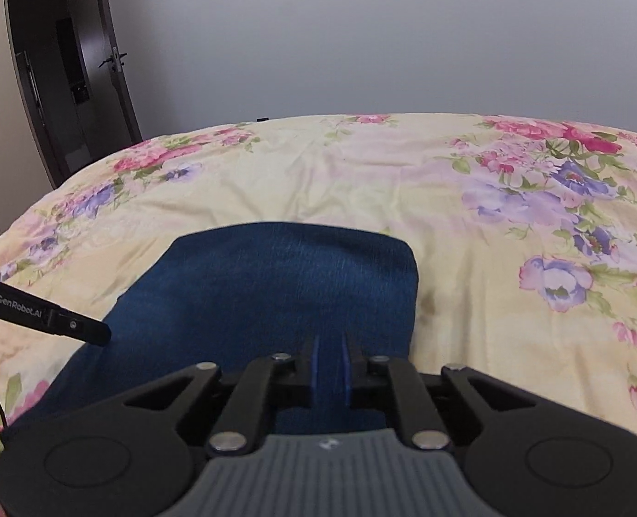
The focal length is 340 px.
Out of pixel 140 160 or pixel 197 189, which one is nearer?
pixel 197 189

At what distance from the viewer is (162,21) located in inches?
69.53

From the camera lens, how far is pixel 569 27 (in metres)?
1.062

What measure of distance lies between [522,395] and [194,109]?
8.222 feet

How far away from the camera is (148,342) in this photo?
0.230 m

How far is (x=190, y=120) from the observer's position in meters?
2.204

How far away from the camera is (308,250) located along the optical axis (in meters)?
0.271

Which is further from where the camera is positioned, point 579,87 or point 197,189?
point 579,87

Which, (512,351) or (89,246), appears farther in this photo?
(89,246)

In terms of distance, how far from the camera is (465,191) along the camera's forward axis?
0.391 m

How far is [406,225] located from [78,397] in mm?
334

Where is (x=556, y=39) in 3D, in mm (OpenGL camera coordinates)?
(1153, 1086, -1134)

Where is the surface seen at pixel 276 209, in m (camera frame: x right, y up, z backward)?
(-0.052, 0.061, -0.426)

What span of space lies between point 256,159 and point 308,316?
1.377 ft

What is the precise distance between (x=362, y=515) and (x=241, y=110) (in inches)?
89.68

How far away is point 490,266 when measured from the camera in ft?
0.926

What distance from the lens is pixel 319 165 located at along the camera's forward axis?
1.675ft

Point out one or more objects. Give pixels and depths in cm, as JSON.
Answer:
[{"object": "open dark door", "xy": [103, 56], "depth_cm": 162.6}, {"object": "bedspread", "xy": [495, 272], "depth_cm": 27.4}]
